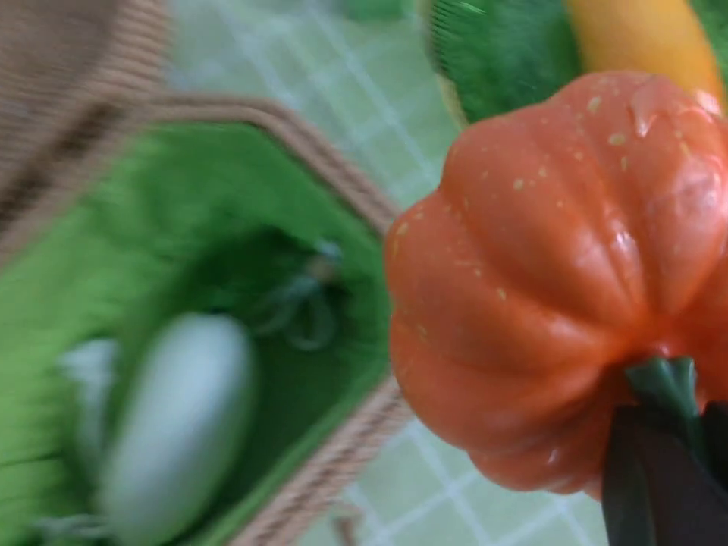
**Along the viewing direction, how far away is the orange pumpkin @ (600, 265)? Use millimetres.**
92

